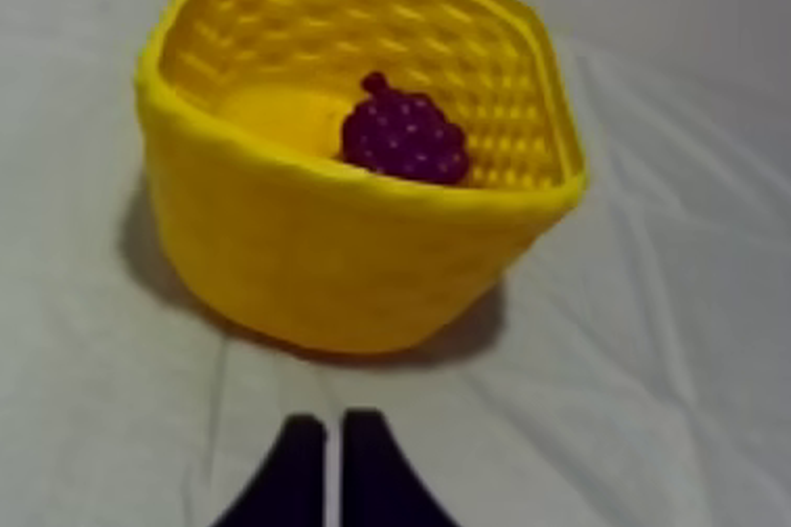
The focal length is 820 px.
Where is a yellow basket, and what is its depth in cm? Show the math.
Position in the image: (340, 256)
Opposite edges: (149, 45), (534, 238)
Apparent size = sqrt((534 - 149)**2 + (238 - 45)**2) = 431 px
Actual size ~ 16.1 cm
Distance = focal length * actual size / apparent size = 820 * 16.1 / 431 = 30.6 cm
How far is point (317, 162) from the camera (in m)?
0.266
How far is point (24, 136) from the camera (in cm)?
39.2
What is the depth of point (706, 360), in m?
0.419
